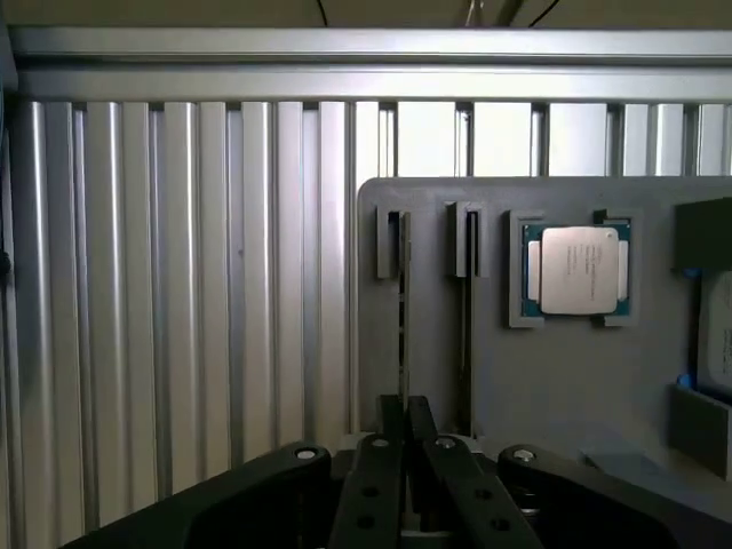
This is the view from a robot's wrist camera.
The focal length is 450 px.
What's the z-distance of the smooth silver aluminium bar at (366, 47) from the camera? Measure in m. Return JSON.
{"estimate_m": 0.230}

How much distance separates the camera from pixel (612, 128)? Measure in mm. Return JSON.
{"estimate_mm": 236}

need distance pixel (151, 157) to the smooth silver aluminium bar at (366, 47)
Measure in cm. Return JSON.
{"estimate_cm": 12.6}

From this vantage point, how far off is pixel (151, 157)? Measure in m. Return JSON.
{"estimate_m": 0.234}

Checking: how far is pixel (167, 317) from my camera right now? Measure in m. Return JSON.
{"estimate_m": 0.239}

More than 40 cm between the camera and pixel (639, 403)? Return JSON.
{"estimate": false}

